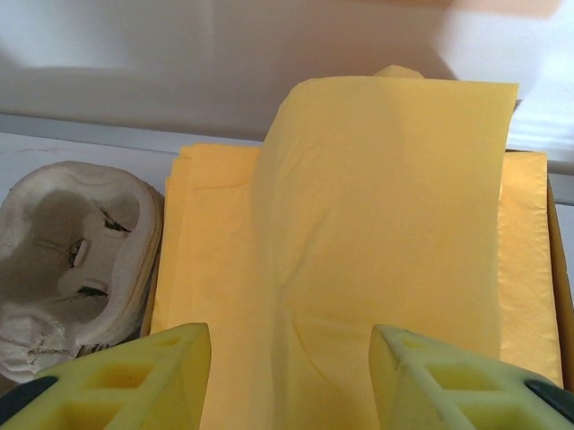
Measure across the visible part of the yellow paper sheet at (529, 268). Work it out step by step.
Actual size ≈ 2.4 cm
Endpoints: (498, 270), (550, 268)
Size in the image = √((550 - 498)² + (270 - 268)²) = 52 px
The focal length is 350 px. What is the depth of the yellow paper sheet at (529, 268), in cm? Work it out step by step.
Distance from the camera = focal length × actual size / size in the image = 350 × 2.4 / 52 = 16.2 cm
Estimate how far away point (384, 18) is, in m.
0.169
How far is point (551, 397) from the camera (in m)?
0.059
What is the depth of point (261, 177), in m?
0.200
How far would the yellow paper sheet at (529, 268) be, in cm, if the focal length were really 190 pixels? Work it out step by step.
Distance from the camera = focal length × actual size / size in the image = 190 × 2.4 / 52 = 8.8 cm
